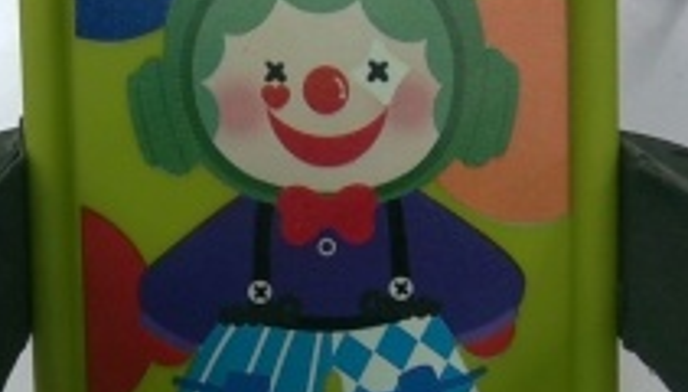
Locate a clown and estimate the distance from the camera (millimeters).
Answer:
321,200, 84 millimeters
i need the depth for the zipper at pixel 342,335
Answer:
Not found.
